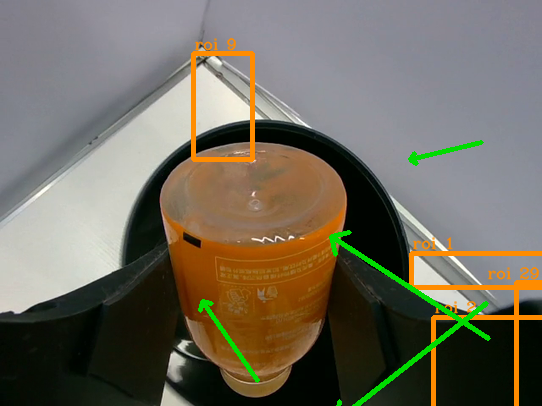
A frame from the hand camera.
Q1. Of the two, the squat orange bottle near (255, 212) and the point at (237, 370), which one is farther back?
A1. Probably the point at (237, 370).

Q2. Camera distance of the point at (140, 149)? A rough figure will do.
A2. Its depth is about 19 inches.

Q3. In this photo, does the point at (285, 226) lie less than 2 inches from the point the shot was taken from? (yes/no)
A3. no

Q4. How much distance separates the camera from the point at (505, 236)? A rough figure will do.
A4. Around 20 inches.

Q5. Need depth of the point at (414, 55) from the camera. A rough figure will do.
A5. About 15 inches.

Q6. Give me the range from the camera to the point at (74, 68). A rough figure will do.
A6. Around 15 inches.

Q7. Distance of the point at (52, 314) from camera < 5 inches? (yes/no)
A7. yes

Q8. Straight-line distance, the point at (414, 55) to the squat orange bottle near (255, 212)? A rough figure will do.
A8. 15 inches or so.

